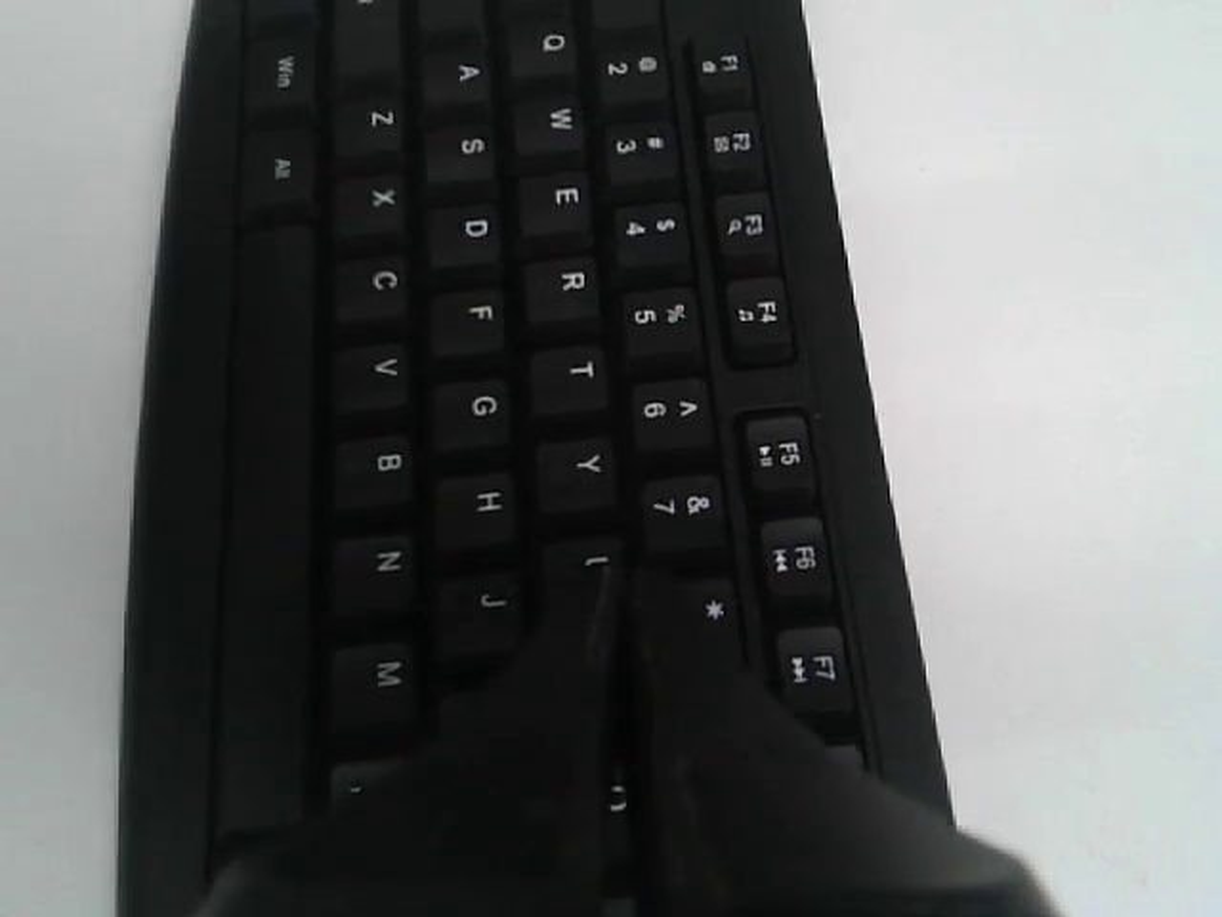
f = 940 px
Query: teleop here, will the key at pixel (371, 568) fit between the pads at 35 mm open? (yes/no)
Result: yes
Query: the depth at the keyboard at pixel (503, 335)?
Result: Close to 182 mm.
Query: From where this photo was taken, how far away is the key at pixel (371, 568)?
Result: About 170 mm from the camera.
Query: Taking depth into account, what's the distance between the key at pixel (371, 568) and the keyboard at pixel (503, 335)?
Result: I get 50 mm.
